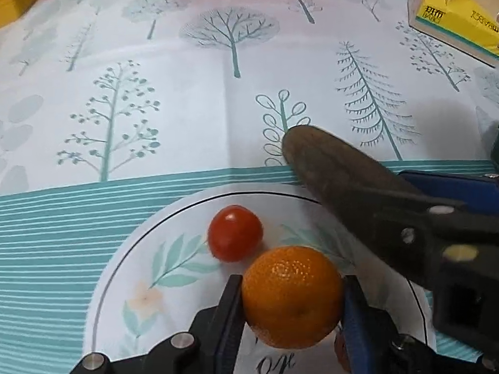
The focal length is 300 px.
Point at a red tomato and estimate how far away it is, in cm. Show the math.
Location: (235, 233)
Edge pixels: (235, 205), (235, 262)
Size in the image = 262 - 205 = 57 px
Actual size ~ 3.0 cm
Depth = focal length * actual size / size in the image = 300 * 3.0 / 57 = 15.8 cm
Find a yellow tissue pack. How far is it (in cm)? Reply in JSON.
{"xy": [458, 22], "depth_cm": 28.1}
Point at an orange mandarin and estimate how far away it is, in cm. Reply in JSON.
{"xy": [292, 295], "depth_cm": 10.0}
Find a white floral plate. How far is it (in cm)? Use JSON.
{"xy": [133, 269], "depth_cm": 15.4}
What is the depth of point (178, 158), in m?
0.188
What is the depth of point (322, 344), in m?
0.152
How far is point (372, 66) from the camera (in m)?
0.259
